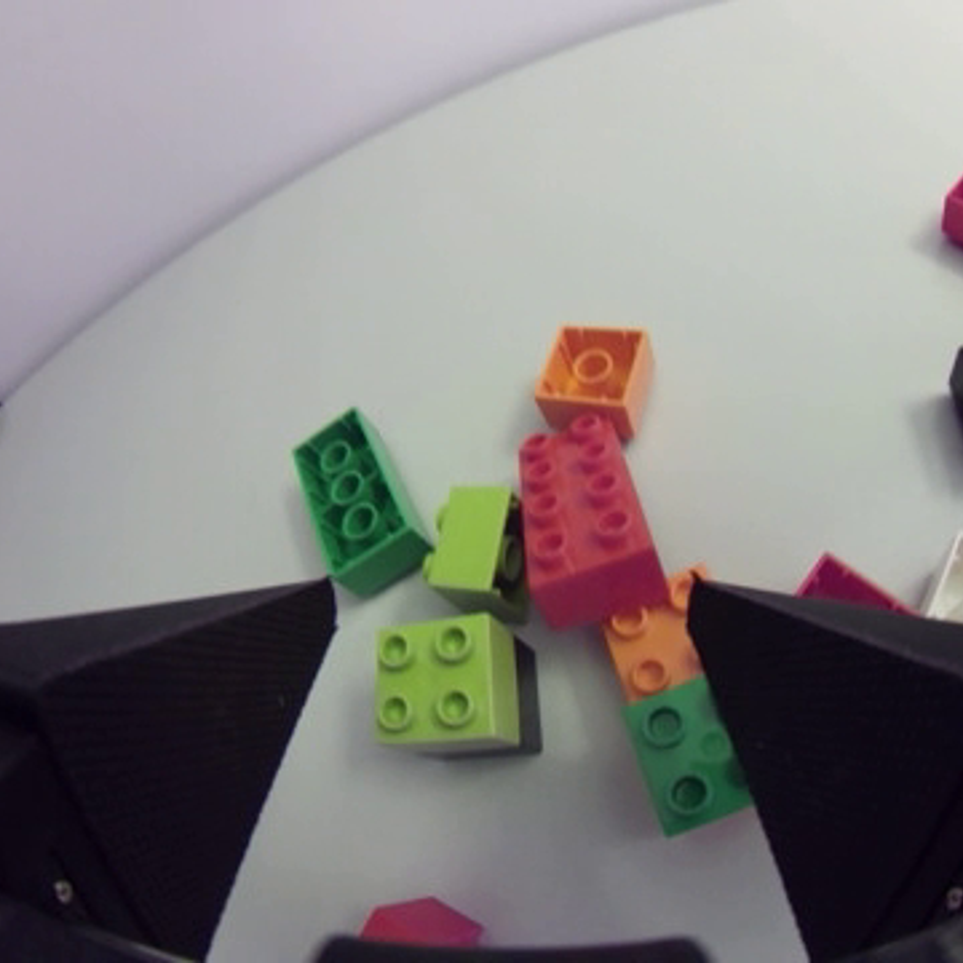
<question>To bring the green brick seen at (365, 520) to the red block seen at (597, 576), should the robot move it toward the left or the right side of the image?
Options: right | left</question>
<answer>right</answer>
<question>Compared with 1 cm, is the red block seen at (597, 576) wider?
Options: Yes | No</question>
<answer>Yes</answer>
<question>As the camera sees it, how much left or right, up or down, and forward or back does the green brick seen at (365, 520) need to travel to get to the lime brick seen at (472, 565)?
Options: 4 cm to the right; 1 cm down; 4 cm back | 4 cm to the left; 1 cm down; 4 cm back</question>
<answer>4 cm to the right; 1 cm down; 4 cm back</answer>
